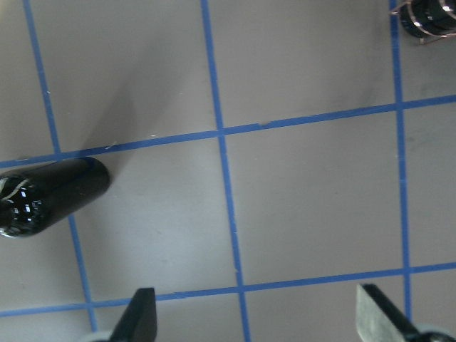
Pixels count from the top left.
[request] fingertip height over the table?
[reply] 31.5 cm
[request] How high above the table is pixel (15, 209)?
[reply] 16.8 cm
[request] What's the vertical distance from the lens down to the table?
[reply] 46.3 cm
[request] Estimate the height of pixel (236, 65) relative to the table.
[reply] 0.0 cm
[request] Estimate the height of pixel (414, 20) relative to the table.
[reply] 4.9 cm
